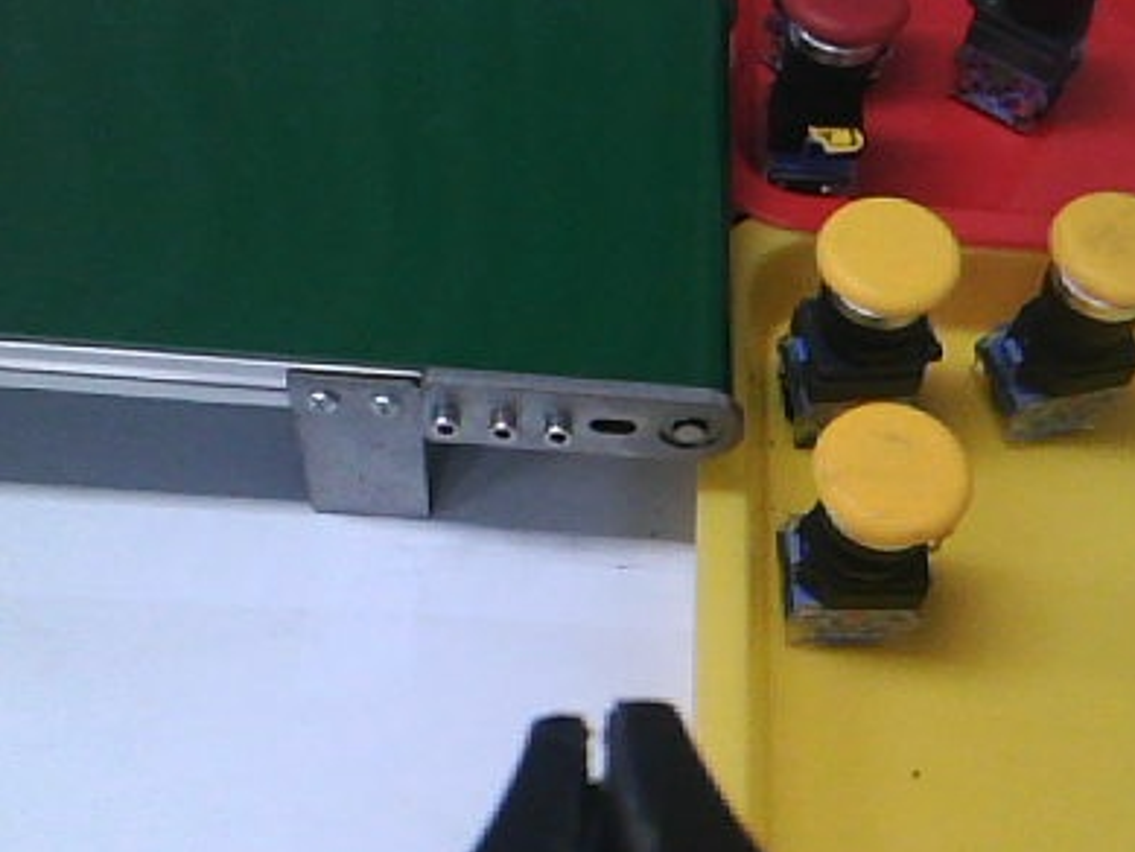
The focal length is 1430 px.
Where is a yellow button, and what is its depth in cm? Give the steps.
Pixel: (891, 477)
Opposite edges: (815, 477), (970, 477)
Size in the image = 970 − 815 = 155 px
Actual size ≈ 3.6 cm
Depth = focal length × actual size ÷ size in the image = 1430 × 3.6 ÷ 155 = 33.2 cm
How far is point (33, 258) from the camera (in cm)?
36.4
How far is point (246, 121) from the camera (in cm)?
39.3
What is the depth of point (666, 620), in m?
0.40
